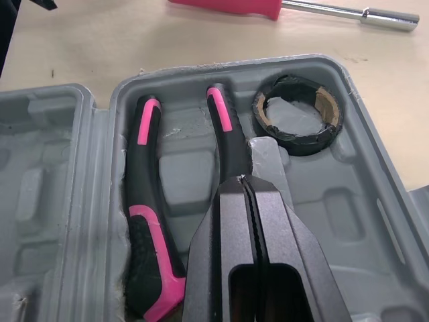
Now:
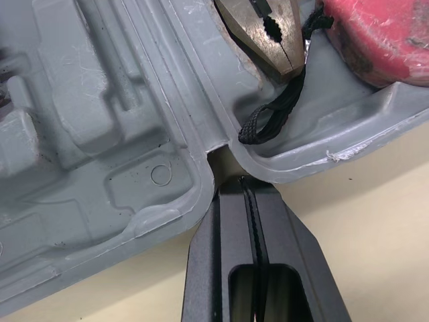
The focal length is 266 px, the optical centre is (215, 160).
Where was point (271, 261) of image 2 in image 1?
on the gripper
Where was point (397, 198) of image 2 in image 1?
out of view
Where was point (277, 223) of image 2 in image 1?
on the gripper
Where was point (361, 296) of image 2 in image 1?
out of view
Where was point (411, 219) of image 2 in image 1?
out of view
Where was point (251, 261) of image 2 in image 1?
on the gripper
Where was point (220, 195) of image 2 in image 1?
on the gripper
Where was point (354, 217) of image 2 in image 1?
out of view
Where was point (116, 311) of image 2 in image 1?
out of view
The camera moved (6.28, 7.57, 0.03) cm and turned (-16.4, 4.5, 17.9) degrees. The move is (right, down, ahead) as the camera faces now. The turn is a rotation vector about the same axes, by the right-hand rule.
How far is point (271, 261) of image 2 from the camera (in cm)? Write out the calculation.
Same point in image 1: it moves with the camera, so can't triangulate
Estimated depth: about 6.0 cm
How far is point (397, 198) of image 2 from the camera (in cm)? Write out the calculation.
Same point in image 1: out of view, so can't triangulate
Estimated depth: about 9.7 cm
